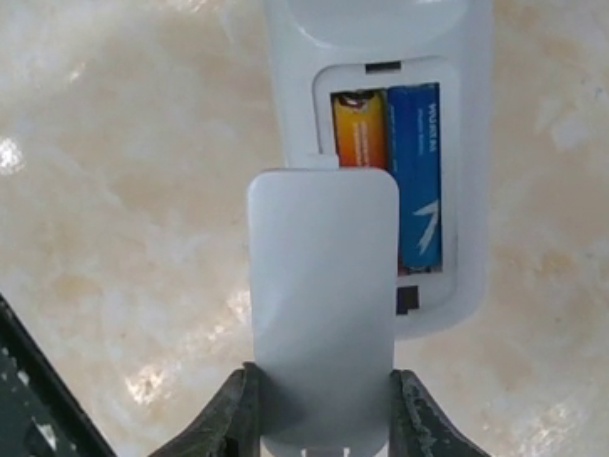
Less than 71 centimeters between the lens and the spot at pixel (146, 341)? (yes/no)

Yes

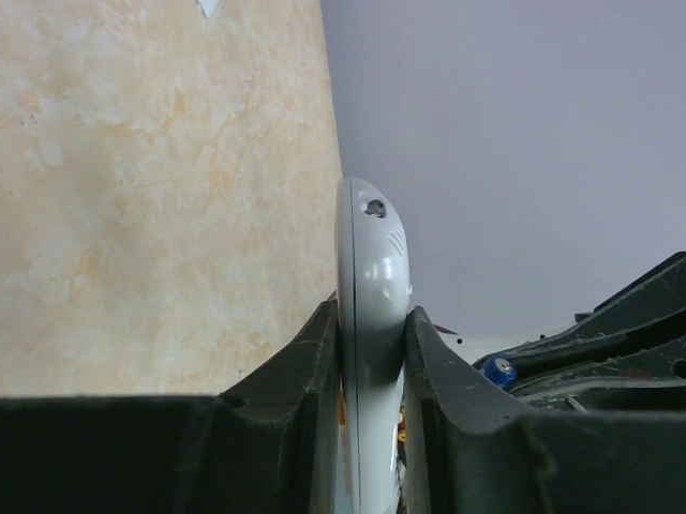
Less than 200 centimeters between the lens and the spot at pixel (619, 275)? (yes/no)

Yes

